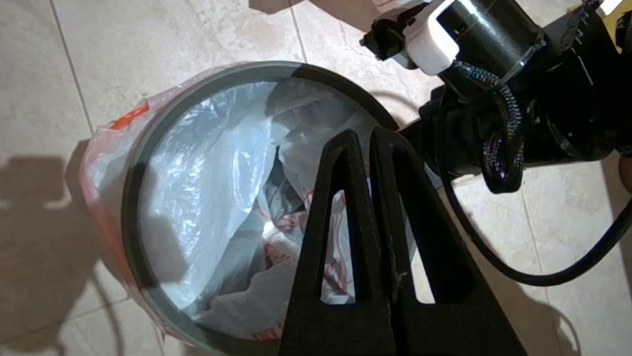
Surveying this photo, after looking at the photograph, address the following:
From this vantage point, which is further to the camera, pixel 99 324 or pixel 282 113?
pixel 99 324

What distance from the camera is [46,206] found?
668mm

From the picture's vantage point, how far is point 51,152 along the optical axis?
669 millimetres

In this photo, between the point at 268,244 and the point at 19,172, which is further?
the point at 19,172

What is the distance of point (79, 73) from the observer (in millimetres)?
679

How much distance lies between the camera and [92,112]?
68.2 cm

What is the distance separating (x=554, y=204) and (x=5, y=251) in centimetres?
83.6

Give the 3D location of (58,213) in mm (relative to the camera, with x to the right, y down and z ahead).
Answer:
(-331, 45, 672)

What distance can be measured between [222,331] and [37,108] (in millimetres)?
410

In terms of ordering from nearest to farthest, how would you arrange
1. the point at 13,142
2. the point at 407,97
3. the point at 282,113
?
1. the point at 282,113
2. the point at 13,142
3. the point at 407,97

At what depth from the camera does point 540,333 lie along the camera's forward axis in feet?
2.939

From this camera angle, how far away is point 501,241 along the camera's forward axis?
0.872 m

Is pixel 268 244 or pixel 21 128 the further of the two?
pixel 21 128

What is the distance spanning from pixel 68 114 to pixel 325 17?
0.378 meters

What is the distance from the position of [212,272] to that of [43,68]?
394 mm

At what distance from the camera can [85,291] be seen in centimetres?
68.1

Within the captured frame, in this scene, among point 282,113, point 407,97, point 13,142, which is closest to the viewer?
point 282,113

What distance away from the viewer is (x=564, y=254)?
907 millimetres

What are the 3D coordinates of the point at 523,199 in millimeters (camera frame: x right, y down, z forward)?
(350, 36, 885)

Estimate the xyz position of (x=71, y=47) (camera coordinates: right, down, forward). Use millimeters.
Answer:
(-319, -171, 677)

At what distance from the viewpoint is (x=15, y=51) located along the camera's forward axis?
25.97 inches

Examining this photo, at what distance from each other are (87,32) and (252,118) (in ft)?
1.106

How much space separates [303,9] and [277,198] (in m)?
0.339
